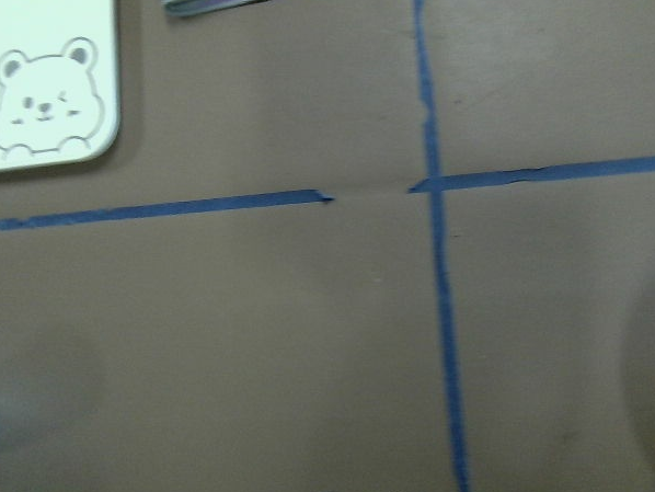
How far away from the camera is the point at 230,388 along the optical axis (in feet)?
1.23

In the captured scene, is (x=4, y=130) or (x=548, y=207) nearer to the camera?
(x=548, y=207)

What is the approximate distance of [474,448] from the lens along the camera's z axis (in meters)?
0.33

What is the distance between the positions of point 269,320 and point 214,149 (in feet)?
0.46

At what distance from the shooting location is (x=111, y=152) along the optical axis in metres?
0.42

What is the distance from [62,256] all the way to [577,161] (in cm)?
40.0

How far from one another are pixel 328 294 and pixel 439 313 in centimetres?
8.0

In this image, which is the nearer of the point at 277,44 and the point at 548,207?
the point at 548,207

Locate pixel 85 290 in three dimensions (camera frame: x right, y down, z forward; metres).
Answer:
(-0.196, 0.037, 0.411)

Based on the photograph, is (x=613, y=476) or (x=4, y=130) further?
(x=4, y=130)

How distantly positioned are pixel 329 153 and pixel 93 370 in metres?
0.25

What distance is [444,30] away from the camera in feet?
1.20

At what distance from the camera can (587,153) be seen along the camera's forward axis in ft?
1.10

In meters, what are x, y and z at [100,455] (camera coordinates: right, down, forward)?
(-0.178, 0.164, 0.394)

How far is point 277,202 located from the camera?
0.38m

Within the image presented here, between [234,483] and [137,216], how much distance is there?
8.60 inches

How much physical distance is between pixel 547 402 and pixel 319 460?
159 mm

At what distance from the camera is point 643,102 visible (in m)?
0.33

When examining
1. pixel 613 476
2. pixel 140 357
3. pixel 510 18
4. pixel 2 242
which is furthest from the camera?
pixel 2 242

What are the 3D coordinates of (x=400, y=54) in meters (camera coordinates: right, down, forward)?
(0.053, -0.140, 0.372)

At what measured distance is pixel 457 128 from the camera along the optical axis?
358mm

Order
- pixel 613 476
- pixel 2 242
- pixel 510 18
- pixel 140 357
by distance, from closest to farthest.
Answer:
pixel 613 476 < pixel 510 18 < pixel 140 357 < pixel 2 242

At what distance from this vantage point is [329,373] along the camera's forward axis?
0.36 metres
